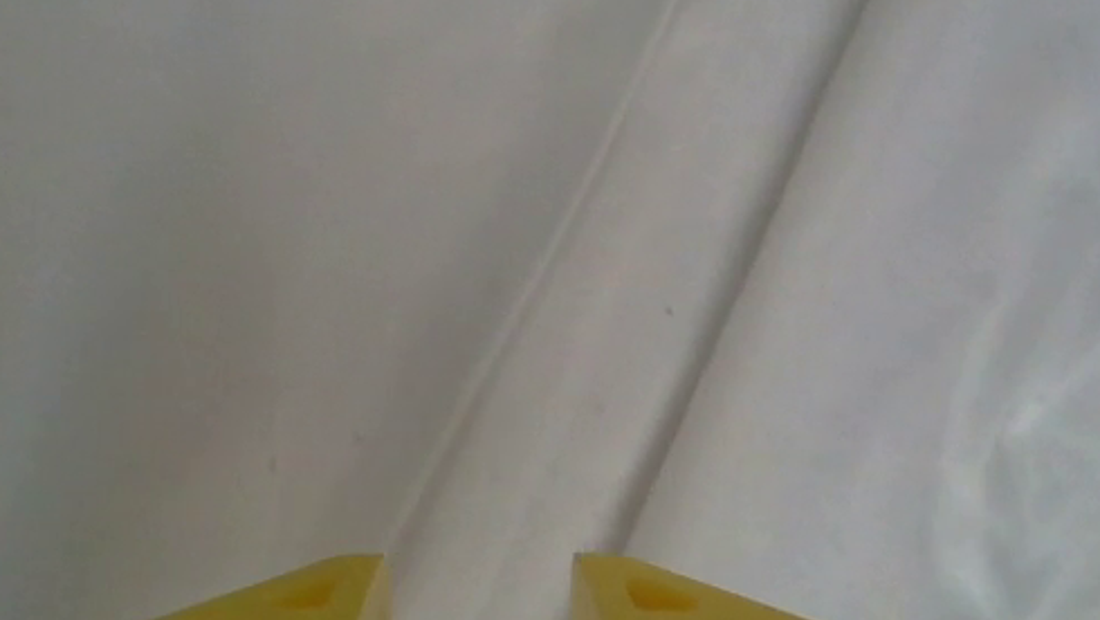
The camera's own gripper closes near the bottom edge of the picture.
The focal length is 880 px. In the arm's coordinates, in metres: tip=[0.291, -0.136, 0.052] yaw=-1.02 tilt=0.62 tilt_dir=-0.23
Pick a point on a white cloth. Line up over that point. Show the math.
White cloth: at (411, 180)
Spot straight below the gripper: (359, 507)
Offset right in the image ~ 0.008 m
Offset up in the image ~ 0.047 m
Image right, in the arm's axes = (cos(yaw), sin(yaw)) = (cos(-1.02), sin(-1.02)) = (0.523, -0.852)
Image up, in the arm's axes = (-sin(yaw), cos(yaw)) = (0.852, 0.523)
Move = offset right * image right + offset up * image up = 0.008 * (0.523, -0.852) + 0.047 * (0.852, 0.523) = (0.044, 0.018) m
Target = tip + move = (0.291, -0.136) + (0.044, 0.018) = (0.335, -0.118) m
Distance to move = sqrt(0.044**2 + 0.018**2) = 0.048 m
Lined up to begin with (within 0.02 m)? 0.048 >= 0.02, so no
